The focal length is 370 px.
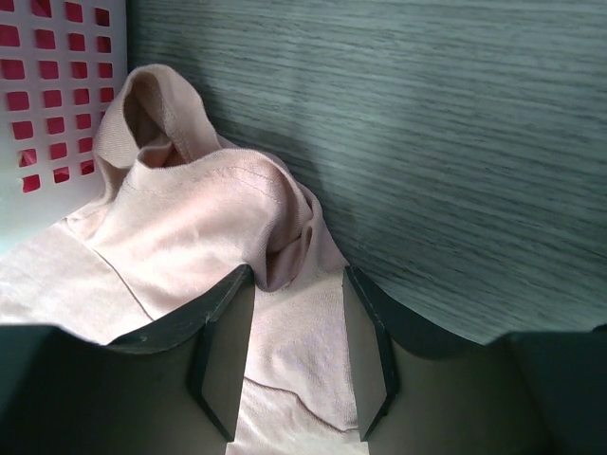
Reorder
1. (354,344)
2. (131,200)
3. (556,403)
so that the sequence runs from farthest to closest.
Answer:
(131,200) > (354,344) > (556,403)

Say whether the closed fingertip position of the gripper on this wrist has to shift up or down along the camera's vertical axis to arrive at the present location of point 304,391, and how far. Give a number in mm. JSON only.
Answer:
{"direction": "down", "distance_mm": 61}

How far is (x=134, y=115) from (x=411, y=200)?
0.402 ft

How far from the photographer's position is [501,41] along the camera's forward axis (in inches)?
4.10

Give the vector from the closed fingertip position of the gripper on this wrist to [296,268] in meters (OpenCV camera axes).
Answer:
(-0.001, -0.001, 0.004)

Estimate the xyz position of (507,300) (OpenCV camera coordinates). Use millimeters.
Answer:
(68, 25, 124)

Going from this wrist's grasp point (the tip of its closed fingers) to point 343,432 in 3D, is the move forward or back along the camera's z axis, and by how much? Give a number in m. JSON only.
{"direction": "forward", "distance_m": 0.022}

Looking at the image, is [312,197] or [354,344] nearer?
[354,344]

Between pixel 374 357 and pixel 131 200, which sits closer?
pixel 374 357

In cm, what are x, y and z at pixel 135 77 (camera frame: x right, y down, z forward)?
(-7.0, -6.2, 15.2)

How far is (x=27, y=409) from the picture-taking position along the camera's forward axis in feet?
0.109

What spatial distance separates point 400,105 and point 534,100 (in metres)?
0.039

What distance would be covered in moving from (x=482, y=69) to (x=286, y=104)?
7.0 centimetres

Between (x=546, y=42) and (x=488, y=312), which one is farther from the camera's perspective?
(x=488, y=312)

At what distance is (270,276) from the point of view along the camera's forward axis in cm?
15.6

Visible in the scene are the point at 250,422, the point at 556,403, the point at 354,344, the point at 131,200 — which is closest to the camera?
the point at 556,403

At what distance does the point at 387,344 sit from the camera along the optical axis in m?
0.075

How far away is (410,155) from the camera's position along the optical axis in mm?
127

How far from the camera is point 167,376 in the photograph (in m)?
0.057

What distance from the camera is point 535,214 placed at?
0.112 m

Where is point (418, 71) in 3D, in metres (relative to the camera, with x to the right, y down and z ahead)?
(0.036, -0.049, 0.117)

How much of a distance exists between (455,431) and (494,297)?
8.8 cm

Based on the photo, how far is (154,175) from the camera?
16.0cm

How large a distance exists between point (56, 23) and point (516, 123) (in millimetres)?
162

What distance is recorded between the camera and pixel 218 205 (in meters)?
0.155

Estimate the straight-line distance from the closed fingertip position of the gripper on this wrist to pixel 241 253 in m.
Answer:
0.025

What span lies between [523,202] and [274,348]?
12.3cm
